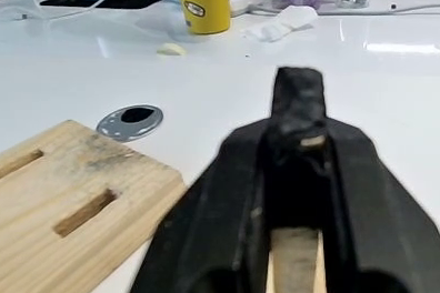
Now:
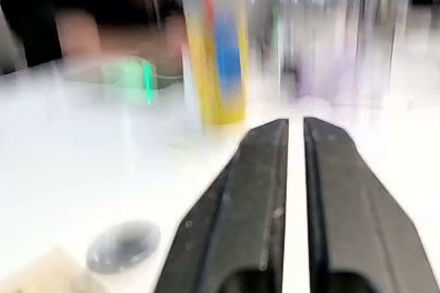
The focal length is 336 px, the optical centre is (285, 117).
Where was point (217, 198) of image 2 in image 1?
on the gripper
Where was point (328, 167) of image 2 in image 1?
on the gripper
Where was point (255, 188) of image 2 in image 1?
on the gripper
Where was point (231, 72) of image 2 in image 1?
out of view
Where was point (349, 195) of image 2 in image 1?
on the gripper
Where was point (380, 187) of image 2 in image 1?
on the gripper
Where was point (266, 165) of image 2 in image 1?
on the gripper
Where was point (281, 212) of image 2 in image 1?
on the gripper
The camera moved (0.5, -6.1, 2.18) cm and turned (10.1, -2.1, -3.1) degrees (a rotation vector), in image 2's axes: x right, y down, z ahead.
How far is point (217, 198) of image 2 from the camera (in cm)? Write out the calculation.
In image 1: it moves with the camera, so can't triangulate
Estimated depth: about 6.5 cm
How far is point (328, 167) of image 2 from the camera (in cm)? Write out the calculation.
In image 1: it moves with the camera, so can't triangulate
Estimated depth: about 6.9 cm
